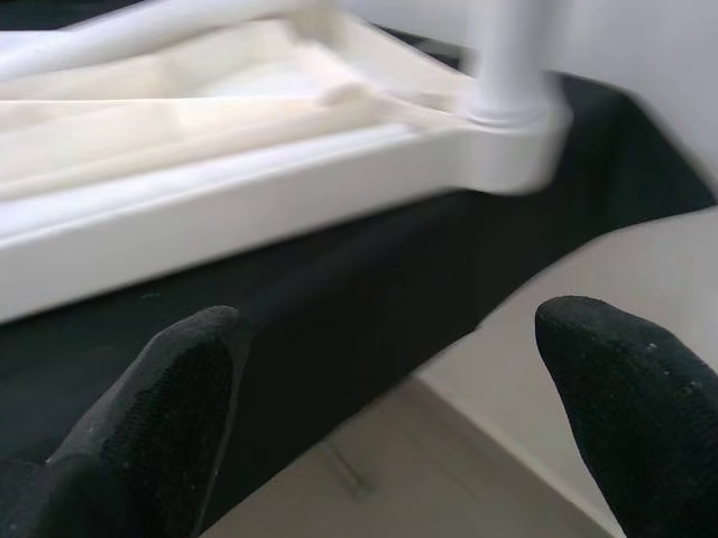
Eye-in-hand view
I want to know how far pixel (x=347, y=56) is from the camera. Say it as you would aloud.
Thirty-nine centimetres
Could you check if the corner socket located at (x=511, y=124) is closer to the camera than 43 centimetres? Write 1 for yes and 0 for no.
1
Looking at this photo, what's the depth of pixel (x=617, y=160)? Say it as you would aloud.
Thirty-seven centimetres
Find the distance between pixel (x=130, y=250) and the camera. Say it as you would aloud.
Twenty-one centimetres
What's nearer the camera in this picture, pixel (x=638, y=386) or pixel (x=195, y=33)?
Pixel (x=638, y=386)
